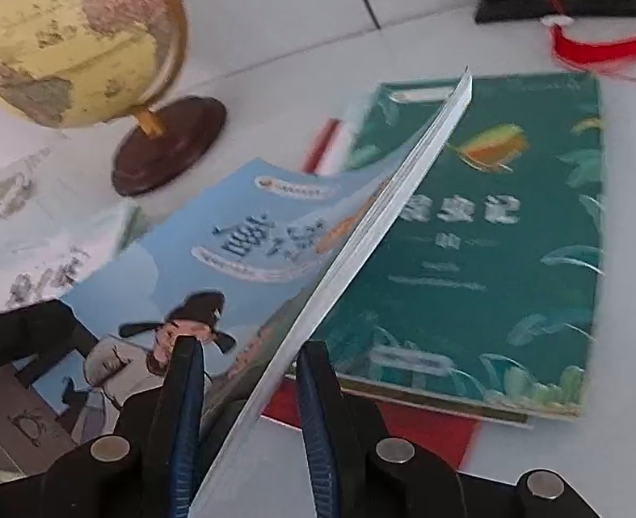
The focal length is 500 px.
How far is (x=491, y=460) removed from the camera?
7.45 inches

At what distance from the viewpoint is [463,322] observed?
21.9 centimetres

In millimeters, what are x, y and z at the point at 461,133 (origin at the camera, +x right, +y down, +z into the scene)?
(91, -76, 294)

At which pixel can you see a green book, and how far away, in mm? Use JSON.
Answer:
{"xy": [478, 252], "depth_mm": 239}

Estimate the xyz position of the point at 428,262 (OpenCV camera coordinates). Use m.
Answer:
(0.056, 0.002, 0.248)

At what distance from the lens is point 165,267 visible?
8.44 inches

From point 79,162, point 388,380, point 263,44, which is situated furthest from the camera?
point 79,162

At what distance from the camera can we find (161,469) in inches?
2.96

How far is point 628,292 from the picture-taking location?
8.05 inches

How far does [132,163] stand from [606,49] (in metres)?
0.430

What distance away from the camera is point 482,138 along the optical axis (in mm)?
284

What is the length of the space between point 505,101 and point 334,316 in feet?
0.577

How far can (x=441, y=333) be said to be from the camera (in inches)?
8.73

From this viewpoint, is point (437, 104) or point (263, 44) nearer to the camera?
point (437, 104)

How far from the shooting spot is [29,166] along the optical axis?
67.1 cm

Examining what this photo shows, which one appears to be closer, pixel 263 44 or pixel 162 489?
pixel 162 489

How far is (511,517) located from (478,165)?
0.760ft

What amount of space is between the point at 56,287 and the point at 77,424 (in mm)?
205

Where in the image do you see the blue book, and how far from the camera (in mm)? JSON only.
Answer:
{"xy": [172, 267], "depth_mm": 214}
